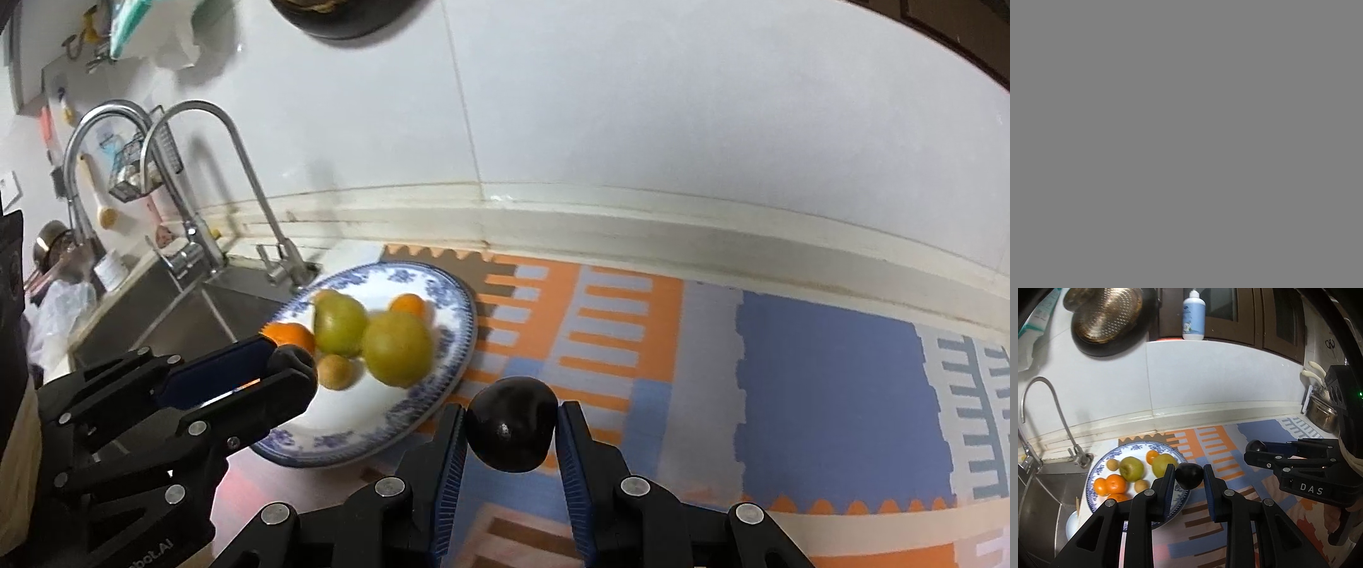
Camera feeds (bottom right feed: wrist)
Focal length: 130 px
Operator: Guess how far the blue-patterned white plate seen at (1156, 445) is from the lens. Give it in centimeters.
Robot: 30.6 centimeters
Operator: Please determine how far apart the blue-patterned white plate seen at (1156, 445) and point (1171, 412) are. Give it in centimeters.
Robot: 11.2 centimeters
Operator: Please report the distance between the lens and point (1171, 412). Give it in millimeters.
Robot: 371 millimeters
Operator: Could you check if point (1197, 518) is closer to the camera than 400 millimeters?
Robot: yes
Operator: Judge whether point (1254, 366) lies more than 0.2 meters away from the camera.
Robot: yes
